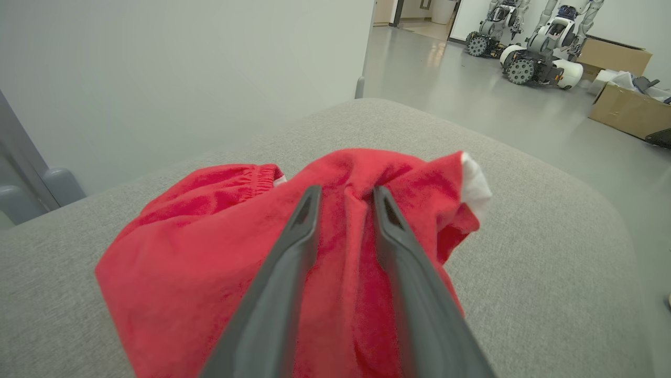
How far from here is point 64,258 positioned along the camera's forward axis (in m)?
0.178

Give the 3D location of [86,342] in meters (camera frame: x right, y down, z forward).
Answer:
(-0.145, 0.093, 0.137)

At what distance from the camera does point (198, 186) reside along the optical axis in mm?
187

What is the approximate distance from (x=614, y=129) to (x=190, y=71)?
2836 millimetres

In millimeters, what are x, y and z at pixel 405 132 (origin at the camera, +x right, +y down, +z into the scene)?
(114, -81, 422)

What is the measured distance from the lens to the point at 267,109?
718mm

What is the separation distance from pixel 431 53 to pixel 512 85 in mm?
1010

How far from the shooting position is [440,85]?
2.155 m

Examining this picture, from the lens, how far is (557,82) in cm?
230.5

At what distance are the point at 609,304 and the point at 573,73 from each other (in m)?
2.995

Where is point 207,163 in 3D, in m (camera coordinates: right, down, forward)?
(-0.150, -0.020, 0.296)

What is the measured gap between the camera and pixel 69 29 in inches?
14.00

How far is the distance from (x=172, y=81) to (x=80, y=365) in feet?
1.691

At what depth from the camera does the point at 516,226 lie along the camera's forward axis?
10.50 inches

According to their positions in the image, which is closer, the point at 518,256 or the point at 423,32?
the point at 518,256

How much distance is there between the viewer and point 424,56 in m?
2.822

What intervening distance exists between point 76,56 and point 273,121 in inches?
17.28

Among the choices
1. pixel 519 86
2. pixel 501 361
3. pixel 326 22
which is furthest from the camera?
pixel 519 86

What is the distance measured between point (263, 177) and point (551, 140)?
204.4 centimetres

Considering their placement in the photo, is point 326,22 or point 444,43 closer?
point 326,22

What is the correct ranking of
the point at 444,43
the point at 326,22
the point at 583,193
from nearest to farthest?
the point at 583,193 < the point at 326,22 < the point at 444,43

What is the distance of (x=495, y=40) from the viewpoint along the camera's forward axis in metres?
2.847

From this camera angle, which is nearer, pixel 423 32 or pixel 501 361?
pixel 501 361
